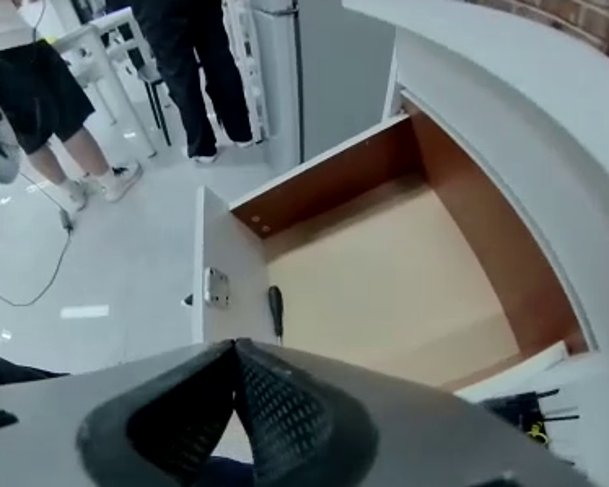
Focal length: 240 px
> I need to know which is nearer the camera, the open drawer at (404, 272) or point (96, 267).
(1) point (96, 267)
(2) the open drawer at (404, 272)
(2) the open drawer at (404, 272)
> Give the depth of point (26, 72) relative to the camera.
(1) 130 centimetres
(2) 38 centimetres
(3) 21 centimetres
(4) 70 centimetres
(2) 38 centimetres
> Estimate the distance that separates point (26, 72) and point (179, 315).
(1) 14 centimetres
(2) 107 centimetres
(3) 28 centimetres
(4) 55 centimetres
(2) 107 centimetres
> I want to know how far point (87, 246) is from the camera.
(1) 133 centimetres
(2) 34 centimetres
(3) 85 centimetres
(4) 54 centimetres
(3) 85 centimetres
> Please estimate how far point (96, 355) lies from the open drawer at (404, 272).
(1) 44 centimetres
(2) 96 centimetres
(2) 96 centimetres
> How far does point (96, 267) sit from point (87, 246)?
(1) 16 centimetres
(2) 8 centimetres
(1) 16 centimetres
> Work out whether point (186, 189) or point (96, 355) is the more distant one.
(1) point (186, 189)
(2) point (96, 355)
(1) point (186, 189)
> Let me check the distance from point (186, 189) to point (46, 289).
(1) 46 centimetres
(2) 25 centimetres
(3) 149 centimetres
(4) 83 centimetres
(4) 83 centimetres
